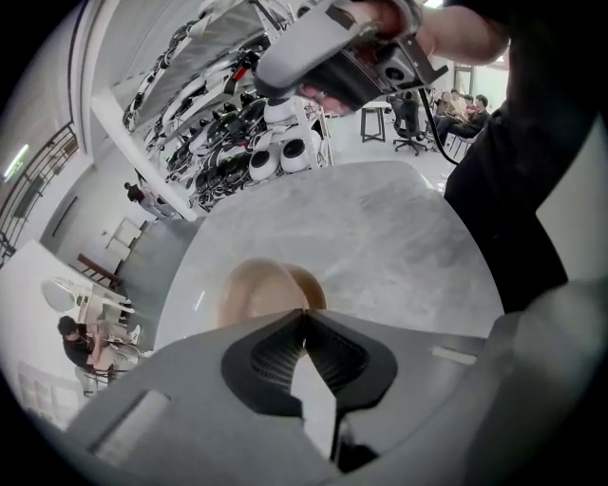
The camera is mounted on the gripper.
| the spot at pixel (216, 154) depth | 95.7 cm |
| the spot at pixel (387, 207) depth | 25.2 cm |
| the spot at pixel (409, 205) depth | 23.9 cm |
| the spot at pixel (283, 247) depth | 26.9 cm |
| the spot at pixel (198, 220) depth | 208.0 cm |
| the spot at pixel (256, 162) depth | 111.4 cm |
